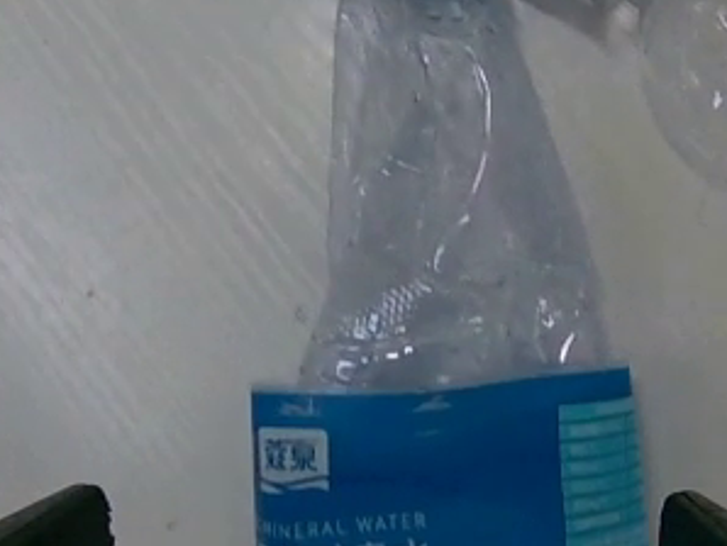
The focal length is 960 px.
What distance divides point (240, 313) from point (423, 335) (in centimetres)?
6.4

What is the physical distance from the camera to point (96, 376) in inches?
9.35

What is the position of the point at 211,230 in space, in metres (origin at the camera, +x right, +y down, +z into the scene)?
(-0.036, -0.010, 0.232)

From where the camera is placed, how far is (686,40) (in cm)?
21.3

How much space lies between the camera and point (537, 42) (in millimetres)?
218

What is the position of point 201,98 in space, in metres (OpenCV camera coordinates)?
(-0.037, -0.040, 0.232)

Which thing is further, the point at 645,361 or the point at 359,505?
the point at 645,361

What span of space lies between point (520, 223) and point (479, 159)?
1.6 cm

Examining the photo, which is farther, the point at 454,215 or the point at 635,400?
the point at 635,400

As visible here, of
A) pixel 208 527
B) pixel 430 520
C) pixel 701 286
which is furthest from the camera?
pixel 208 527

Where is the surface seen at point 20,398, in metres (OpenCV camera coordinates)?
(-0.085, 0.032, 0.241)

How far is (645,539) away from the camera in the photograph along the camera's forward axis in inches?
7.61

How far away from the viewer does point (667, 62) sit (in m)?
0.214

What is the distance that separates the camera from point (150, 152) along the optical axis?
23.4 cm

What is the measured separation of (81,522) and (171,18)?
0.134 meters

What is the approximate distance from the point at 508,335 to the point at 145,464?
102 mm

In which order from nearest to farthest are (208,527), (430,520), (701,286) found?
(430,520)
(701,286)
(208,527)

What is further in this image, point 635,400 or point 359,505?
point 635,400

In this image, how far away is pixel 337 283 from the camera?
183 mm

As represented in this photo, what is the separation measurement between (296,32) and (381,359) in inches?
3.46

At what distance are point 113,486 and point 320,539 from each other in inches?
3.18

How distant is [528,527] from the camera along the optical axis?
0.180m

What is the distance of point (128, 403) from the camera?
23.6 cm
